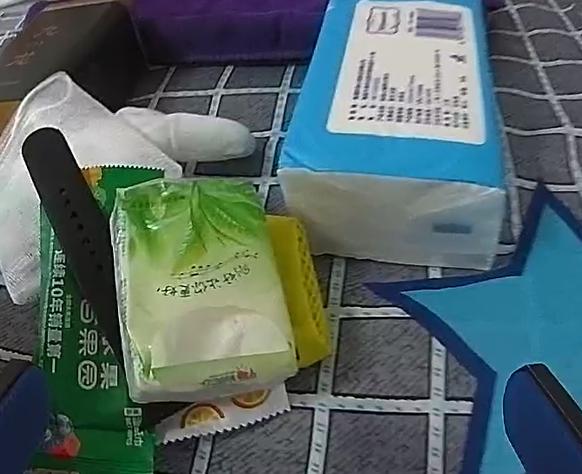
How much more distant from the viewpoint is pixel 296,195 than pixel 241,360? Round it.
5 cm behind.
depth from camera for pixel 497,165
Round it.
19 cm from the camera.
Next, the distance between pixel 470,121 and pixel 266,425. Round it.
Approximately 14 cm.
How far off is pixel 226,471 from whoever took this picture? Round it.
Estimated at 18 cm.
